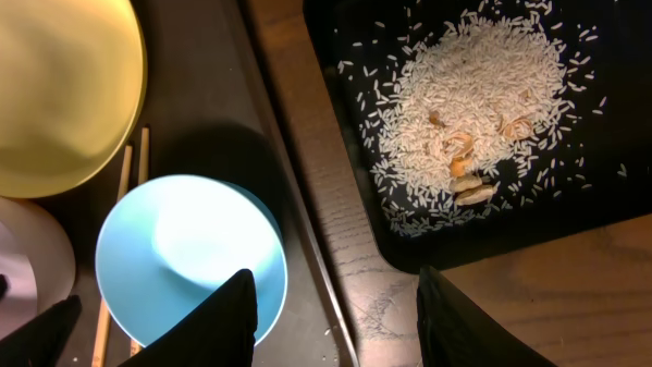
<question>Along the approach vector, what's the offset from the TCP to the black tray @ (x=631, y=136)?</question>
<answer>roughly 14.7 cm</answer>
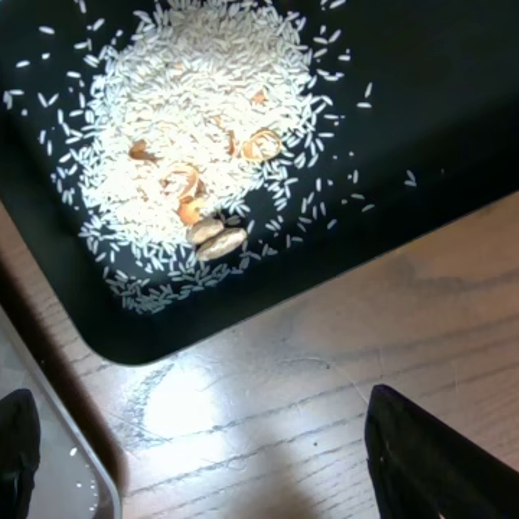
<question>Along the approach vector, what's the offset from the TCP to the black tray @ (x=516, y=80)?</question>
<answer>roughly 16.2 cm</answer>
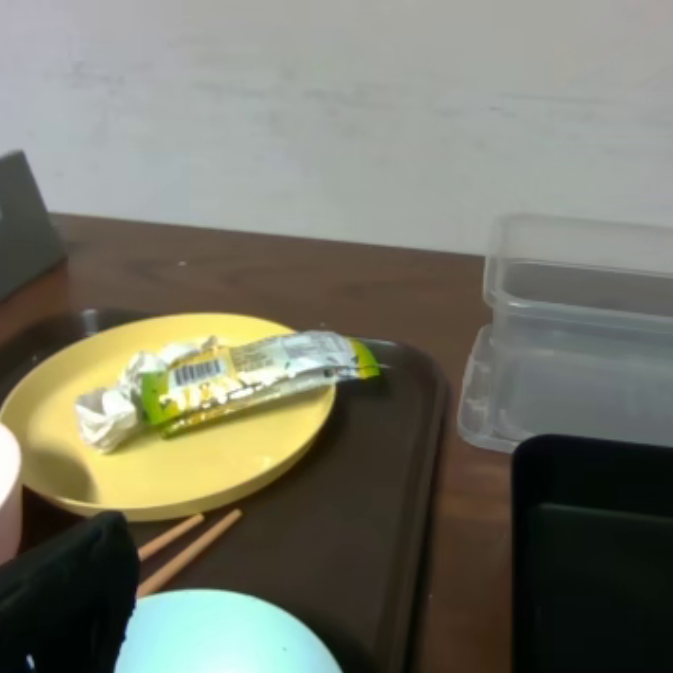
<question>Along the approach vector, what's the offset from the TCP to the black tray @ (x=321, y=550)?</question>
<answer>roughly 15.6 cm</answer>
